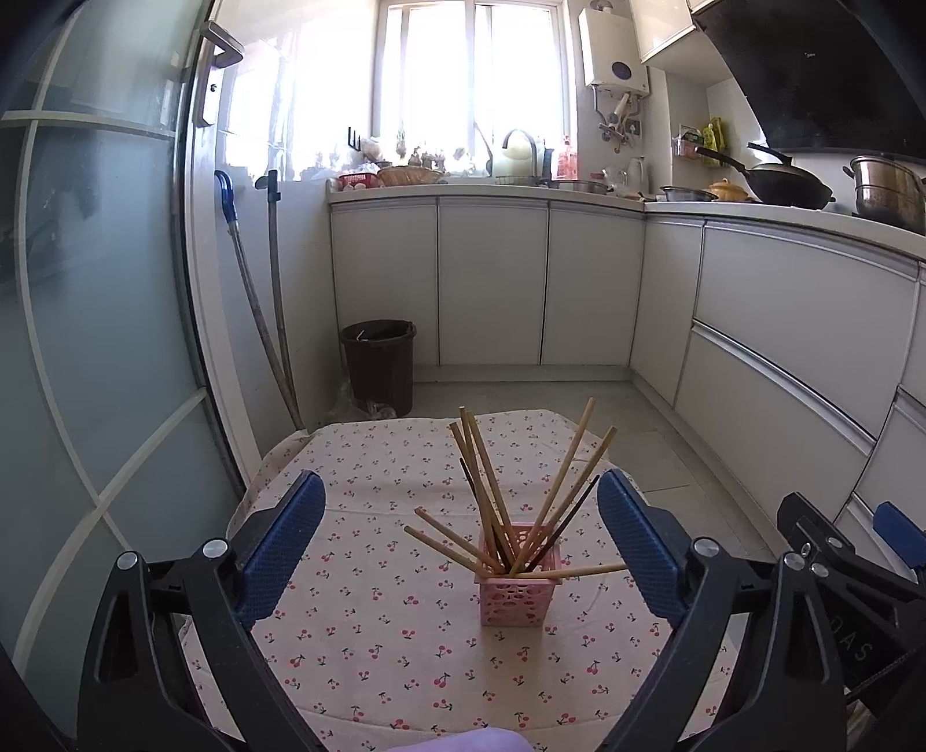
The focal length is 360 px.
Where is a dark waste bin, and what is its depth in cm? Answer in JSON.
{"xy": [377, 348], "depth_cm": 106.9}
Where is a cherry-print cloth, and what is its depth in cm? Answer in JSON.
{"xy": [374, 641], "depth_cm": 29.0}
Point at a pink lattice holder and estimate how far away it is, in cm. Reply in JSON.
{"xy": [509, 601], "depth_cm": 28.7}
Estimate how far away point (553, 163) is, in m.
1.593
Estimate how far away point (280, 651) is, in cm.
25.6
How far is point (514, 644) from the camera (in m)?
0.291
